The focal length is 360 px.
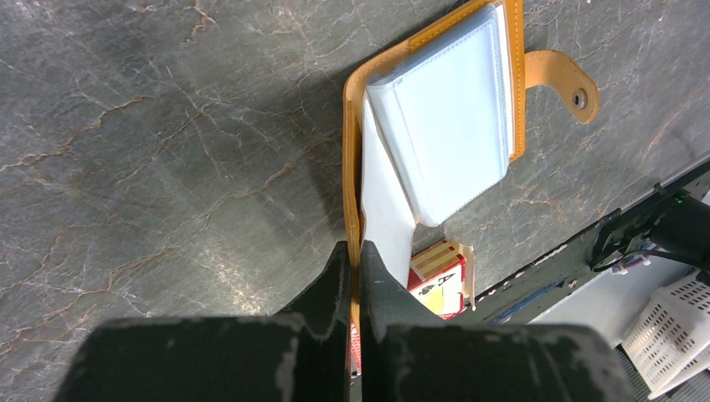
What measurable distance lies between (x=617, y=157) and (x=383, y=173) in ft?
0.804

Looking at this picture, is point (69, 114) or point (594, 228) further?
point (594, 228)

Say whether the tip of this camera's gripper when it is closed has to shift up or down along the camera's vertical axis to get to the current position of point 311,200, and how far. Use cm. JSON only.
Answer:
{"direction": "up", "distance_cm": 1.9}

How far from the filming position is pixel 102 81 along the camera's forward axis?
0.359ft

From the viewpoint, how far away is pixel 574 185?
293 mm

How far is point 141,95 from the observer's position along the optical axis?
0.381 feet

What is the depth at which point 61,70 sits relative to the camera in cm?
10.3

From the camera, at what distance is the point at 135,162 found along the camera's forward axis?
0.126 metres

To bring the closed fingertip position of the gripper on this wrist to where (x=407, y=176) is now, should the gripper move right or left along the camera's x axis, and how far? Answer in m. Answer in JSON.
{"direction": "right", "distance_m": 0.024}

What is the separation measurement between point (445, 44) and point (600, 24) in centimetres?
12.0

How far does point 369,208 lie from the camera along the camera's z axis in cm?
16.5

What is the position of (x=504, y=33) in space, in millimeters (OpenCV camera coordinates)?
(63, -74, 158)

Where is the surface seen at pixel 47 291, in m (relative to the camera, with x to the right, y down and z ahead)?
(-0.120, 0.034, 0.137)

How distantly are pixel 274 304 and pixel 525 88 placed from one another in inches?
7.07

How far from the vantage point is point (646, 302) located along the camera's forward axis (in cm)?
70.3

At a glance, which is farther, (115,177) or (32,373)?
(32,373)

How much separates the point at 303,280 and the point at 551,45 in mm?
184

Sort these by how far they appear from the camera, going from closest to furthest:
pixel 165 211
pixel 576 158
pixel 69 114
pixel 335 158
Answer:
pixel 69 114
pixel 165 211
pixel 335 158
pixel 576 158

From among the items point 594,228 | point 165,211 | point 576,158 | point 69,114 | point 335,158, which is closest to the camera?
point 69,114

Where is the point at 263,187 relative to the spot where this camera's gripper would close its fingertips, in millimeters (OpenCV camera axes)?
(-40, -25, 7)

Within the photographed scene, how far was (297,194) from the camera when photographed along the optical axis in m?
0.168

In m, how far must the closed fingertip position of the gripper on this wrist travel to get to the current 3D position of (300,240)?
0.045

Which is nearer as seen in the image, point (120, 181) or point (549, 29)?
point (120, 181)

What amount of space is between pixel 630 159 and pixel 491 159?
208 mm

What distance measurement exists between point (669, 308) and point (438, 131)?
0.739m

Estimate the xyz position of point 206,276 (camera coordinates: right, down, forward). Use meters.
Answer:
(-0.072, 0.035, 0.169)

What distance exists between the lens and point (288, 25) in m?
0.125
